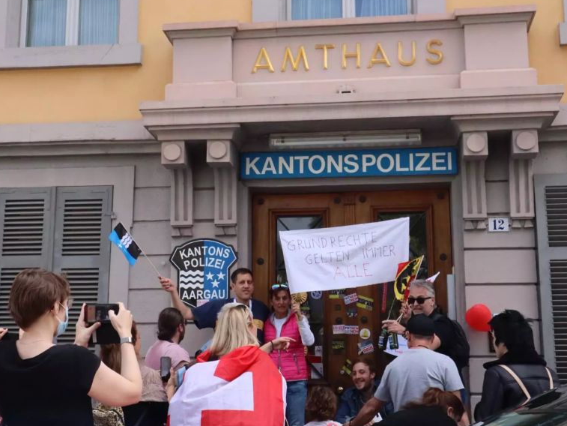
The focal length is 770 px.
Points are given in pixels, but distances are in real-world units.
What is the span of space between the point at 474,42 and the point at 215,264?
3365mm

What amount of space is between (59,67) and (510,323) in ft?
18.2

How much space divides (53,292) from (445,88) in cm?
489

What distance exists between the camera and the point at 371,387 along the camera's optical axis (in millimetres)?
7006

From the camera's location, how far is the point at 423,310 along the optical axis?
22.2 ft

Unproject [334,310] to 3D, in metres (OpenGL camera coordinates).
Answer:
(0.52, -0.99, -7.86)

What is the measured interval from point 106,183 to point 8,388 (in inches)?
195

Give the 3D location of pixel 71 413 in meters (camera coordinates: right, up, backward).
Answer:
(-0.92, -0.87, -3.35)

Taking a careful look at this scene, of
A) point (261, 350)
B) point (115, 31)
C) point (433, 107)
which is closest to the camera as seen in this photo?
point (261, 350)

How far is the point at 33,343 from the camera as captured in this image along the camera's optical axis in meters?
3.47

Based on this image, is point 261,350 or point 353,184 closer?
point 261,350

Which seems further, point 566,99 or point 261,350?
point 566,99

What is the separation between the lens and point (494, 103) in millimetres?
7201

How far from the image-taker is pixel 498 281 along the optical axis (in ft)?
24.3

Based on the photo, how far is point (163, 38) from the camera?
833 cm

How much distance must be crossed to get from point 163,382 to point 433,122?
11.8 ft

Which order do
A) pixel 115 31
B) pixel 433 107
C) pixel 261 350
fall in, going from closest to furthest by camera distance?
pixel 261 350 < pixel 433 107 < pixel 115 31

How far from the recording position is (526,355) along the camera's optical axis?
523 cm

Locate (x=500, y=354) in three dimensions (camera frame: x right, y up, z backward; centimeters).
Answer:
(152, -99, -541)

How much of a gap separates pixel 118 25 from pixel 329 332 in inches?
160

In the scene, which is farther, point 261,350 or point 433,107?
point 433,107

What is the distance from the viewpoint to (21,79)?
844 cm

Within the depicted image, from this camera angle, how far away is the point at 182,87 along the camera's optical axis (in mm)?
7813
